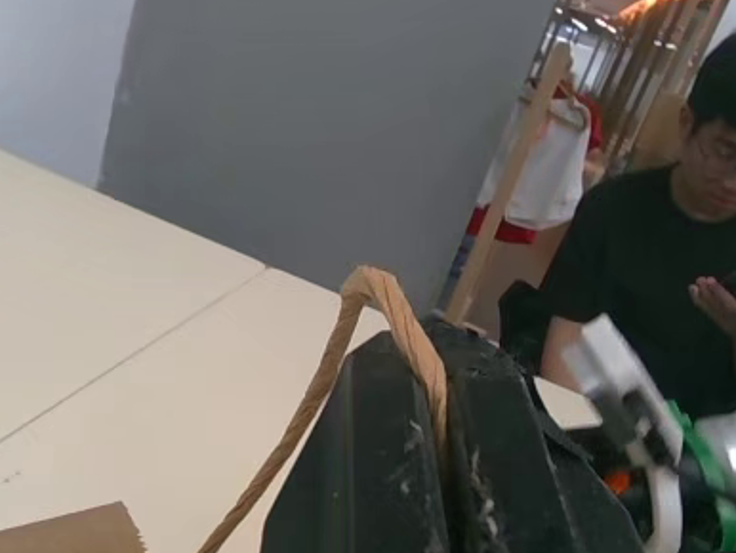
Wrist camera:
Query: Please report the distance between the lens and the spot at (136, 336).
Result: roughly 51.4 cm
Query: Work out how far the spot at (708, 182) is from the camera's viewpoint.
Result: roughly 93.0 cm
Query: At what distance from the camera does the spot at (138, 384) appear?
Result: roughly 46.3 cm
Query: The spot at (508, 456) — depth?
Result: roughly 6.5 cm
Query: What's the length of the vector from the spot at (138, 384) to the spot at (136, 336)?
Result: roughly 6.0 cm
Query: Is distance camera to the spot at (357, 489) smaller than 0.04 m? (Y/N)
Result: N
